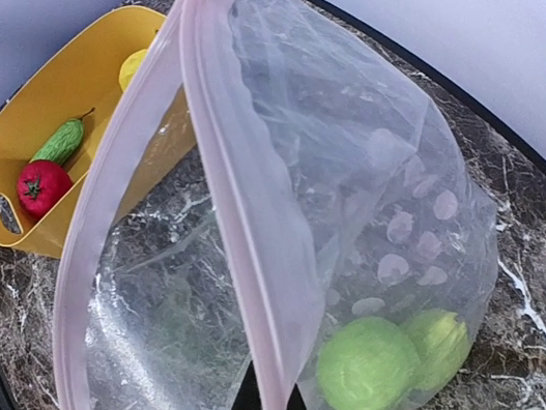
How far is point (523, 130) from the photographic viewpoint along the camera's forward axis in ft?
1.206

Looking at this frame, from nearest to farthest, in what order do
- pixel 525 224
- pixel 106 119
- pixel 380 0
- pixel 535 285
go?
pixel 535 285 < pixel 525 224 < pixel 380 0 < pixel 106 119

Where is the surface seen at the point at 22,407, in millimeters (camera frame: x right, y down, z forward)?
(-328, 271, 334)

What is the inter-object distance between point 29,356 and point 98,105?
0.367 m

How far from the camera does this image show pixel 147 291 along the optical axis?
14.56 inches

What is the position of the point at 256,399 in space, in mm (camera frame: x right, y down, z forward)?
(-4, 44, 72)

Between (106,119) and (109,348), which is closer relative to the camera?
(109,348)

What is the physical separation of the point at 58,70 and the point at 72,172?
142 mm

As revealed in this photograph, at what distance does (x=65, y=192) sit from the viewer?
38.6cm

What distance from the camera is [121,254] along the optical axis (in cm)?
39.0

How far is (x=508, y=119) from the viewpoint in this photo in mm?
380

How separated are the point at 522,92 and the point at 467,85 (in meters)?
0.083

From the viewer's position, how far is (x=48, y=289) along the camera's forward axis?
0.388 meters

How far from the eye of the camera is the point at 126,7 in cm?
37.6

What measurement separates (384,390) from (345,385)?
34 millimetres

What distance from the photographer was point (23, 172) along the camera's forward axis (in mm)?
370

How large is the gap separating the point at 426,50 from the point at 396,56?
0.146ft

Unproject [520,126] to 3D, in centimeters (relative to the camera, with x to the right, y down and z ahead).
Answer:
(31.4, -9.6, 36.7)

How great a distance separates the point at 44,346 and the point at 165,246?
0.712 ft

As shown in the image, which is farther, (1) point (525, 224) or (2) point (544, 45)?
(1) point (525, 224)

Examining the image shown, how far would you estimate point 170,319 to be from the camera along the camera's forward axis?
0.355 metres

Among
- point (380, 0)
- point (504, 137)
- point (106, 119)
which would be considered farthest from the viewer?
point (106, 119)

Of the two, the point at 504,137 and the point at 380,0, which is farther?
the point at 380,0
